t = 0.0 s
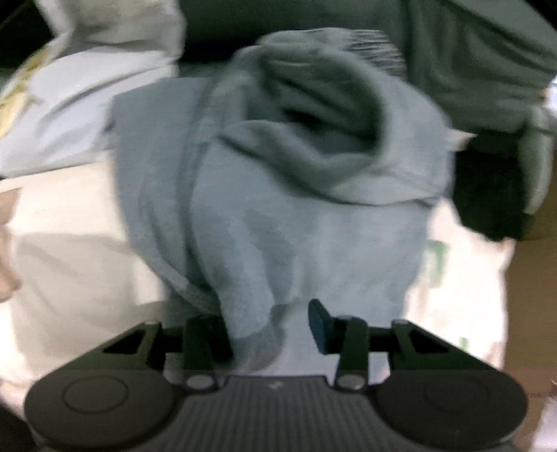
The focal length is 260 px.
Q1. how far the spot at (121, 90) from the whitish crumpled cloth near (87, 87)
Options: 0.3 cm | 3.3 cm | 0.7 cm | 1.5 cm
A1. 3.3 cm

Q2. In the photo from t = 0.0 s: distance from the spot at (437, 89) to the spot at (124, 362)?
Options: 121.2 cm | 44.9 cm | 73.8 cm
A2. 44.9 cm

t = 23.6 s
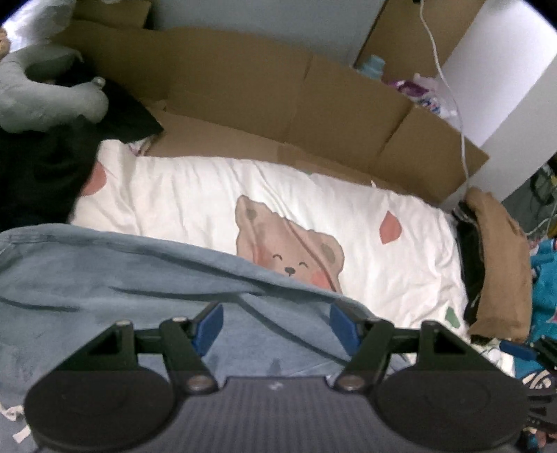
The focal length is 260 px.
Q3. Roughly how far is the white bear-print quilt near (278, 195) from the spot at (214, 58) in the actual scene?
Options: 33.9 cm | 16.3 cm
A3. 33.9 cm

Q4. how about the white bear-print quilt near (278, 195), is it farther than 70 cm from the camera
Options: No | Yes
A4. No

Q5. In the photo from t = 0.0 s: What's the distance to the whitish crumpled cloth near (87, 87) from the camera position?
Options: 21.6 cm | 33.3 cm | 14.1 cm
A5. 14.1 cm

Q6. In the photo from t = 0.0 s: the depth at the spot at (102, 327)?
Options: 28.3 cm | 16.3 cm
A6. 16.3 cm

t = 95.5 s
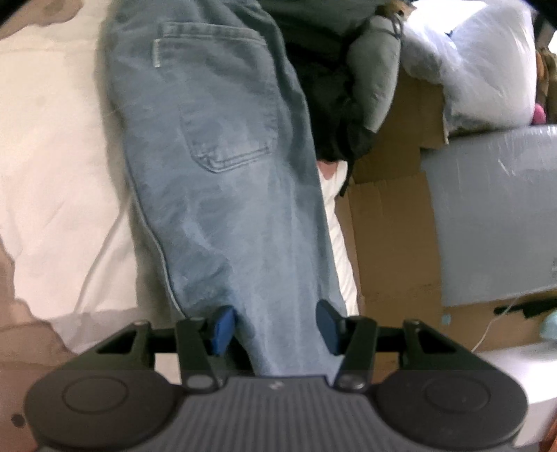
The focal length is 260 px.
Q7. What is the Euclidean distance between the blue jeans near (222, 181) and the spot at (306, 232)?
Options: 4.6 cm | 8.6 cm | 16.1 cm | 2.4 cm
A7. 16.1 cm

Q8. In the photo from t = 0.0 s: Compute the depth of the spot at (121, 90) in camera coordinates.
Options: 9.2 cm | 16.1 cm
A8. 16.1 cm

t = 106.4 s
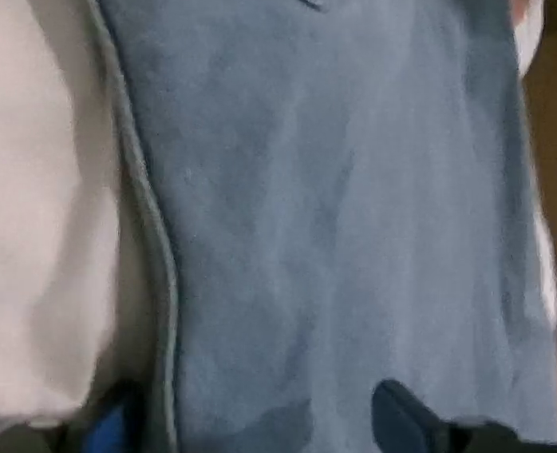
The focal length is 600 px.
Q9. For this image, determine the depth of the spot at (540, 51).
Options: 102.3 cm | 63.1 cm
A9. 63.1 cm

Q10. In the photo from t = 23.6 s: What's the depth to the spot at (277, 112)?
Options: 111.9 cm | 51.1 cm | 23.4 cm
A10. 51.1 cm

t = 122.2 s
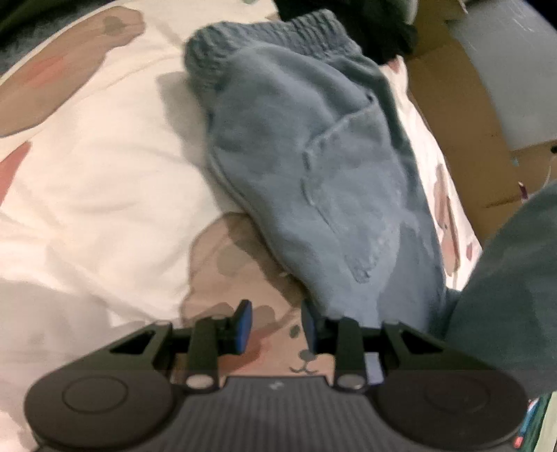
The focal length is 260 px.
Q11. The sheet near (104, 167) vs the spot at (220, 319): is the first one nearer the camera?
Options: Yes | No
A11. No

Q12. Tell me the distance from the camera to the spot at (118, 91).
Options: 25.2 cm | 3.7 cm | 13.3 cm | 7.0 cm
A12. 13.3 cm

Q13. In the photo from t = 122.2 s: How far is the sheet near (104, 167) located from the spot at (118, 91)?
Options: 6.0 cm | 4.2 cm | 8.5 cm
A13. 6.0 cm

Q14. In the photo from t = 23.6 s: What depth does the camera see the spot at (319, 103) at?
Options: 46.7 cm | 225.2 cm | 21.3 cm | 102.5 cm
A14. 46.7 cm

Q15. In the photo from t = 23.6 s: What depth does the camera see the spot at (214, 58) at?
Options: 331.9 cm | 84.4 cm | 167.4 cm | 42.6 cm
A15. 42.6 cm

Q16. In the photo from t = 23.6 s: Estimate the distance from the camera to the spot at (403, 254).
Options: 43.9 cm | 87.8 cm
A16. 43.9 cm

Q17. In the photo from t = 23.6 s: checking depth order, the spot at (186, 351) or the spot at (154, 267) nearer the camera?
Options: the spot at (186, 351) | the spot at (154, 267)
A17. the spot at (186, 351)

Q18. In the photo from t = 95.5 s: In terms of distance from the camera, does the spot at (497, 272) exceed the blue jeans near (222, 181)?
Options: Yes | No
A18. Yes

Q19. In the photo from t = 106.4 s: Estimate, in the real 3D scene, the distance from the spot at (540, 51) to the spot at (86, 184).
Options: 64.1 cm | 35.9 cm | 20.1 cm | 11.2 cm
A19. 64.1 cm

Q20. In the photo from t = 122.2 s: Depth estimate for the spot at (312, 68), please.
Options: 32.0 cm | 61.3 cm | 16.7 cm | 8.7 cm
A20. 16.7 cm

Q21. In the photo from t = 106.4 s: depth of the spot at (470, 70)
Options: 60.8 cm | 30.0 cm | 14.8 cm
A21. 30.0 cm

